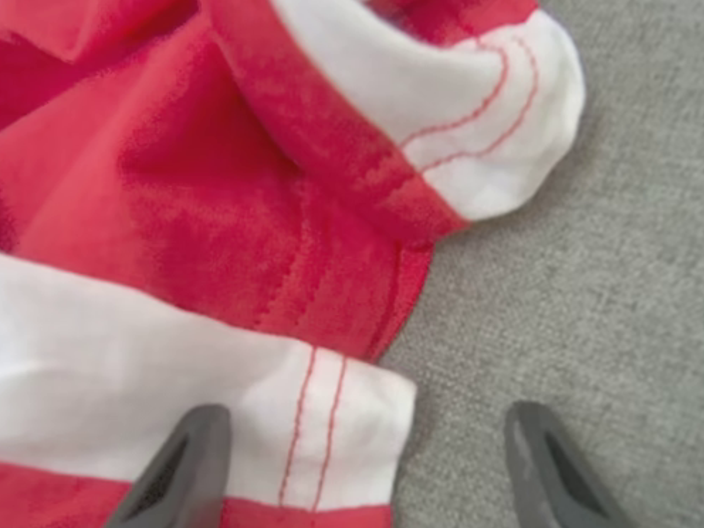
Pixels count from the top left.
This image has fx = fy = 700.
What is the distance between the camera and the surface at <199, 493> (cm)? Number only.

8

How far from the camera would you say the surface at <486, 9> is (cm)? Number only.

11

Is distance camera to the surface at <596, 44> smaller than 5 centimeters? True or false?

False.

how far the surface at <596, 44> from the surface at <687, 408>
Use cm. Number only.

6

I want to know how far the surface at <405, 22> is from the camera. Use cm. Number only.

11

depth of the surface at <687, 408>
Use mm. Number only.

85

